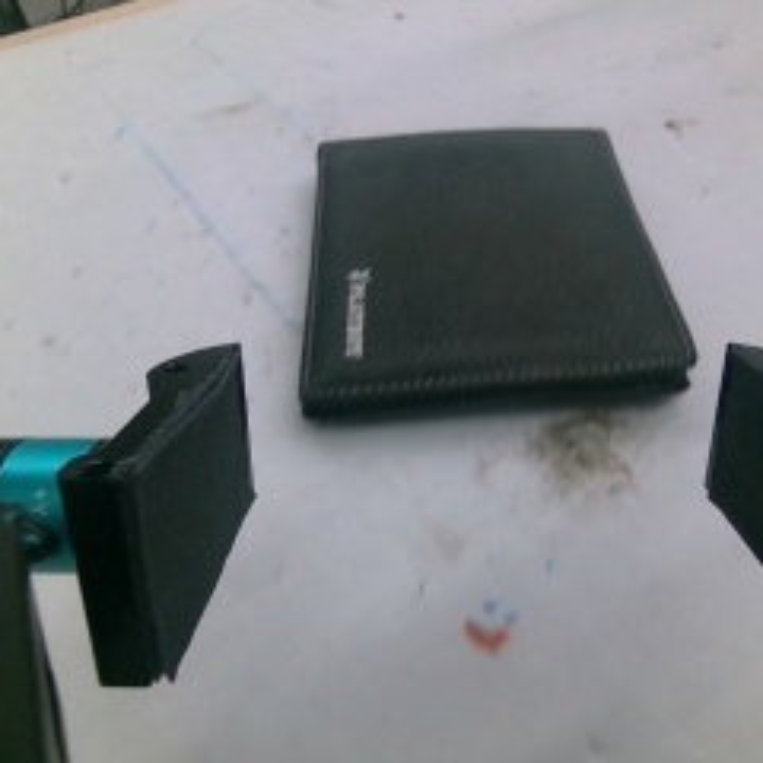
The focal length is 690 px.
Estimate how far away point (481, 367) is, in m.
0.169
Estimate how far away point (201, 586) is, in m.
0.085
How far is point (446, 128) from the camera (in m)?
0.268
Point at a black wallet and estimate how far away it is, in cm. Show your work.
Location: (484, 268)
Edge pixels: (310, 279), (653, 253)
Size in the image = √((653 − 310)² + (279 − 253)²) = 344 px
Actual size ≈ 9.6 cm
Distance from the camera = focal length × actual size / size in the image = 690 × 9.6 / 344 = 19.3 cm
